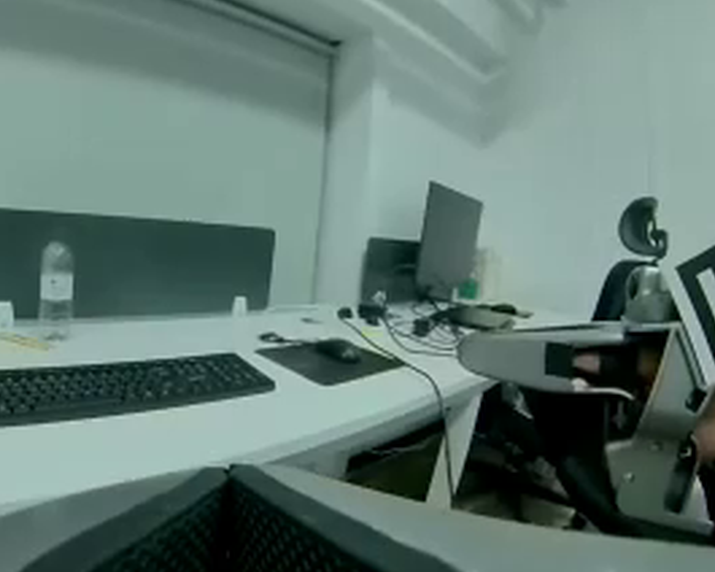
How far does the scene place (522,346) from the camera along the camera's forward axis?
0.720ft

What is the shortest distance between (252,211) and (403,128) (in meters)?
0.737

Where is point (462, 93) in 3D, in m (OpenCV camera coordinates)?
(0.574, -0.967, 2.021)

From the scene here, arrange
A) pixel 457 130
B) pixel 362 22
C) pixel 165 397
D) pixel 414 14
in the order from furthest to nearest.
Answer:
pixel 457 130 → pixel 414 14 → pixel 362 22 → pixel 165 397

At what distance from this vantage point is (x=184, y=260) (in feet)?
3.075

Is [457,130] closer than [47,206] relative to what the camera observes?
No

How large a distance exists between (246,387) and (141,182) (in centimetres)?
80.5

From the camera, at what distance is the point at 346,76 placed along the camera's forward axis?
1525 mm

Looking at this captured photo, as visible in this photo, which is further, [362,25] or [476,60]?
[476,60]

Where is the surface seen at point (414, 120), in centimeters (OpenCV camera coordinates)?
(26.4, -70.1, 171.0)

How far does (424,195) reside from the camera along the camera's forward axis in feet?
5.991

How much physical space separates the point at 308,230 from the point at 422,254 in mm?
455

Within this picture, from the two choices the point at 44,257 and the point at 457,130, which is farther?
the point at 457,130

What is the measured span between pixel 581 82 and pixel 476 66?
547 mm

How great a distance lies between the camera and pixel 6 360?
50.3 centimetres

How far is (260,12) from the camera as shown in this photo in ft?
4.111

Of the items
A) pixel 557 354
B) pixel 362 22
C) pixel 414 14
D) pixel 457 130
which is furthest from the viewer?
pixel 457 130

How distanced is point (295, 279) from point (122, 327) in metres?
0.850

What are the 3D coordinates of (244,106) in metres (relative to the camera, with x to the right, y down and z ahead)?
(-0.368, -0.625, 1.288)

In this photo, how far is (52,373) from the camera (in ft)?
1.534

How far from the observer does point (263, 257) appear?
1.126 m

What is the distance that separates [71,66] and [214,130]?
1.635 feet

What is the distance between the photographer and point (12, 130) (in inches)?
29.71
